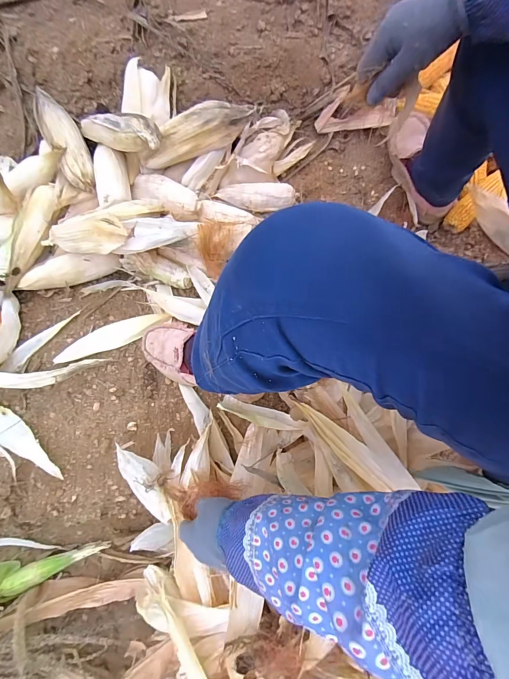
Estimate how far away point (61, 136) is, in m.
0.645
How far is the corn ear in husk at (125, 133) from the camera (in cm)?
62.2
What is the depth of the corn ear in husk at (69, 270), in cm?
65.7
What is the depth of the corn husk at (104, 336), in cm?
62.1
